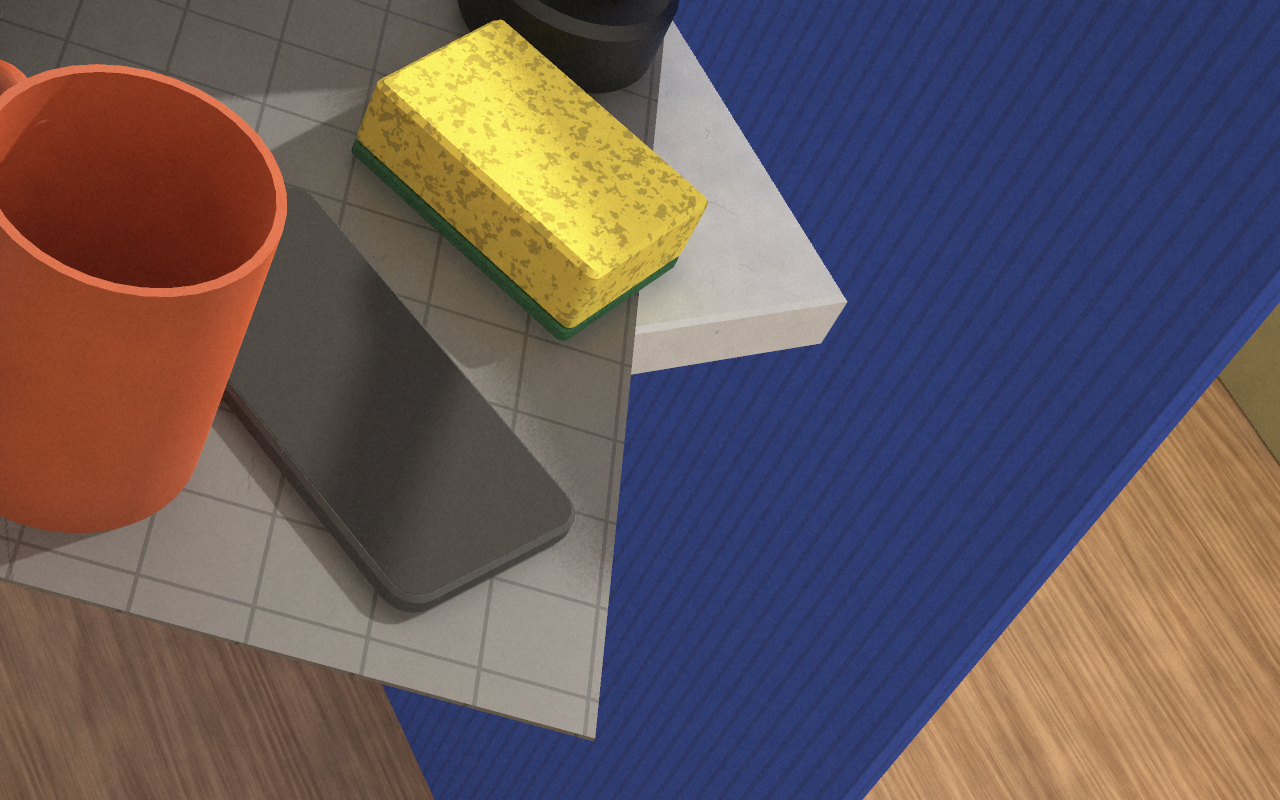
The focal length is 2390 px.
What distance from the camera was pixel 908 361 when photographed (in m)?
1.227

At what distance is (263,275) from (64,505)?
0.094 m

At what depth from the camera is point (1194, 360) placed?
1060 mm

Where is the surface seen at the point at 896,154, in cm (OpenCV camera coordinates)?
(13.0, -12.4, 121.1)

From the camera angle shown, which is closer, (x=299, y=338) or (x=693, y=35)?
(x=299, y=338)

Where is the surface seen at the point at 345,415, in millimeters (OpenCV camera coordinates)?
(-92, 5, 749)

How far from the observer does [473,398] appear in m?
0.772

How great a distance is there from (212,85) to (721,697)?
681 millimetres

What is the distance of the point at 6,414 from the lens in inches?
25.94

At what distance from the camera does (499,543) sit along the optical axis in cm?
73.9

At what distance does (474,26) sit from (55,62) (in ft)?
0.523

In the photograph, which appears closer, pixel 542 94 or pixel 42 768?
pixel 542 94

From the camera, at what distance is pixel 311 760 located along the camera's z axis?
5.716 ft

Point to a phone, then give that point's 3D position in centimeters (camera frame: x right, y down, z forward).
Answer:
(384, 425), at (-8.0, 0.8, 75.2)

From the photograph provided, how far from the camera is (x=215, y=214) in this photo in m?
0.694

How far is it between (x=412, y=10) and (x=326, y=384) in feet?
0.654

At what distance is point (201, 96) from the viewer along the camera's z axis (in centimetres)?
67.2

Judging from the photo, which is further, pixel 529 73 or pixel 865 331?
pixel 865 331
